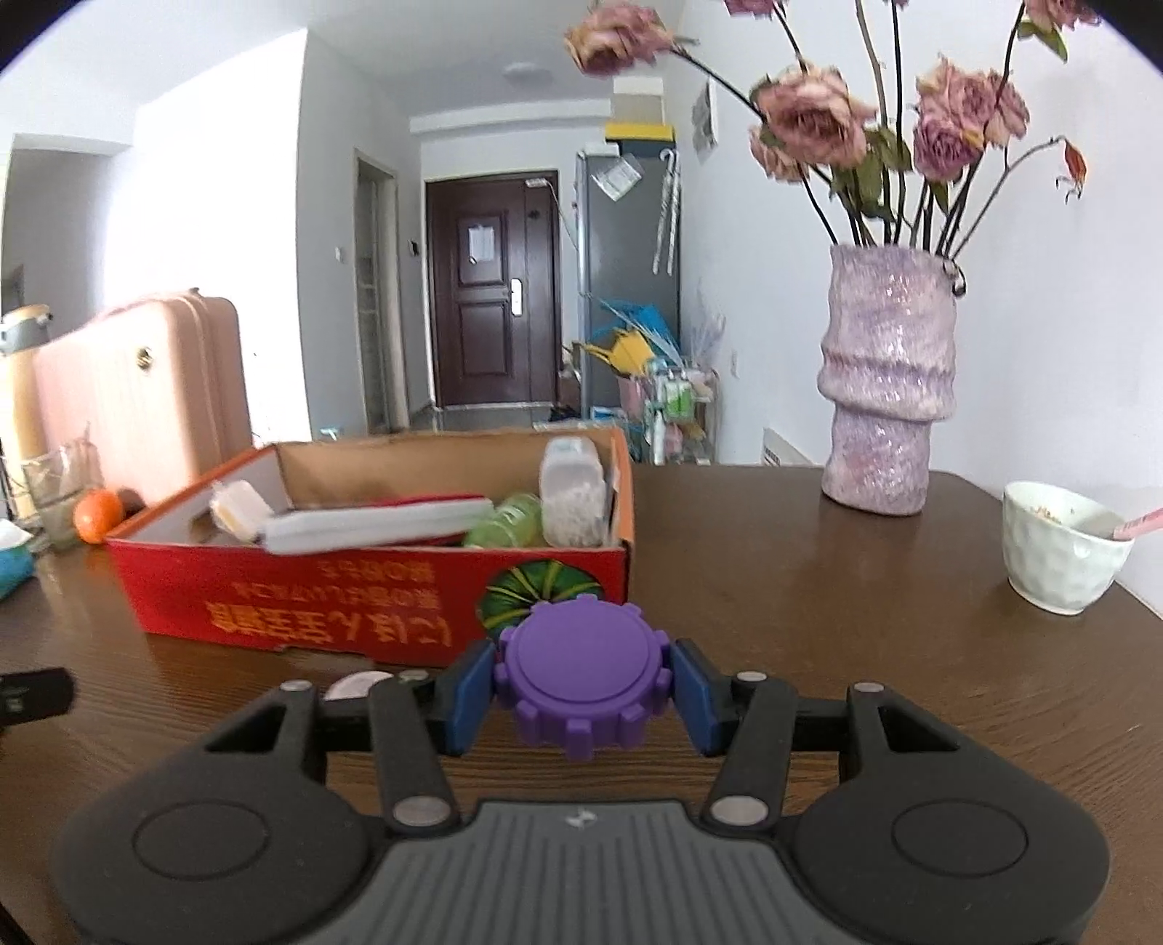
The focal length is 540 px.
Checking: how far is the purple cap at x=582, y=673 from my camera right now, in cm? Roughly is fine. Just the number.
13

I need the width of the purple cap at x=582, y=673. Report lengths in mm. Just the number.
44

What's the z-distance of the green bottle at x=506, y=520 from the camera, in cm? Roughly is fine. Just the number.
36

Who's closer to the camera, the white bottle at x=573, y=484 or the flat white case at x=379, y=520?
flat white case

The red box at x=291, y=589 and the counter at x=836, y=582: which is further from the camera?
counter

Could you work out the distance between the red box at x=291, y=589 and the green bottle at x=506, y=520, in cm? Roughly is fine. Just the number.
16

